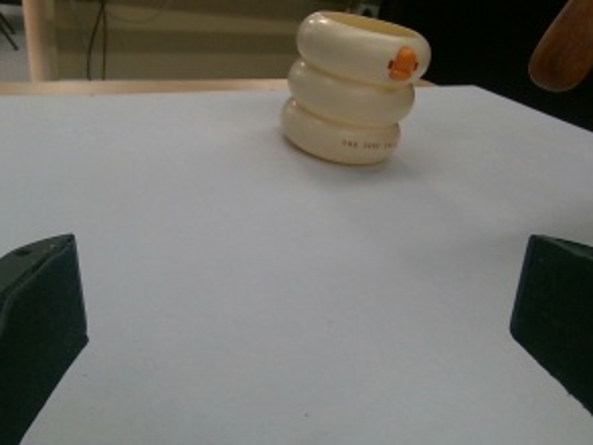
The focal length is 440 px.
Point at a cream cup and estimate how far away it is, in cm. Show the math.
Pixel: (351, 102)
Opposite edges: (290, 83), (406, 111)
Apparent size = √((406 - 290)² + (111 - 83)²) = 119 px
Physical size ≈ 9.3 cm
Distance = focal length · physical size / apparent size = 440 · 9.3 / 119 = 34.4 cm
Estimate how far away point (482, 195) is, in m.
0.357
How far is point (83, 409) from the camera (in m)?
0.154
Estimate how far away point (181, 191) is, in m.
0.285
